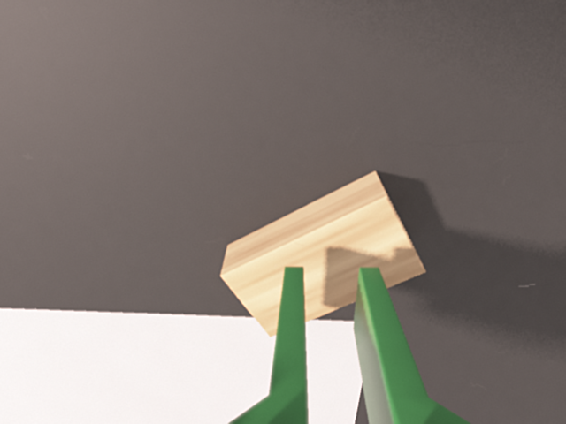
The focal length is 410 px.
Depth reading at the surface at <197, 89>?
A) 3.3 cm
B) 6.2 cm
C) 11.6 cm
C
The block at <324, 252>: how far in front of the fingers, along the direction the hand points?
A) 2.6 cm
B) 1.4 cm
B
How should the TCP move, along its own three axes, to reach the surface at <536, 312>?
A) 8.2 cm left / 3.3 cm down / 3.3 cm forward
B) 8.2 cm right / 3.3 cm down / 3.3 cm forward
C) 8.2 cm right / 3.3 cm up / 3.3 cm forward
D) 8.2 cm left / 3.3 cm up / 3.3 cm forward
B
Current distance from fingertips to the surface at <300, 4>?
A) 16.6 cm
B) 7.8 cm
B
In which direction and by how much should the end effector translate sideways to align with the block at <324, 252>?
0.1 cm left
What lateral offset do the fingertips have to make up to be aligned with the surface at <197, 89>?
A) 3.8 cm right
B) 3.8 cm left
B
